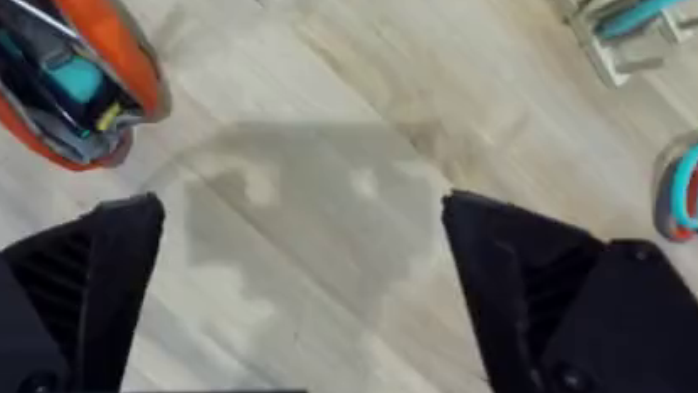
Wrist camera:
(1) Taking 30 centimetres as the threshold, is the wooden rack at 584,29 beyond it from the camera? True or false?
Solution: True
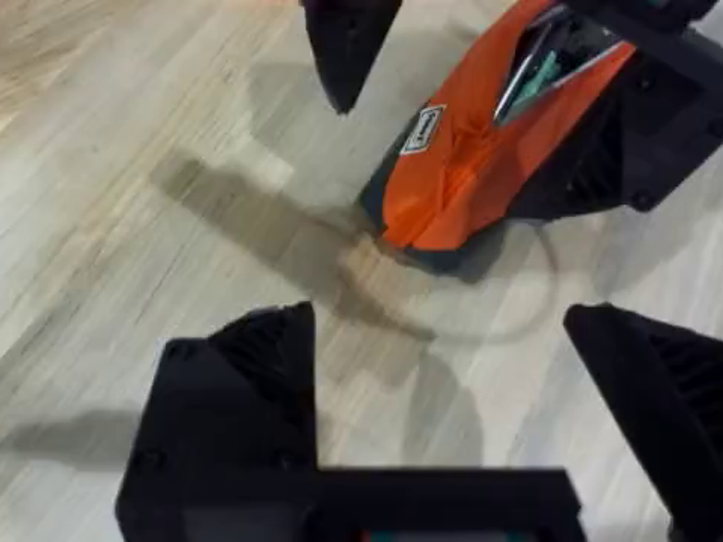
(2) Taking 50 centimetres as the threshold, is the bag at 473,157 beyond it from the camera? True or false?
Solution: False
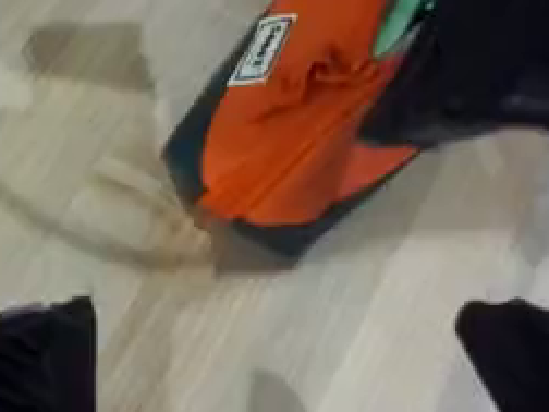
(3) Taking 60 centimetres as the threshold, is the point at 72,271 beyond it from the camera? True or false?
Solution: False
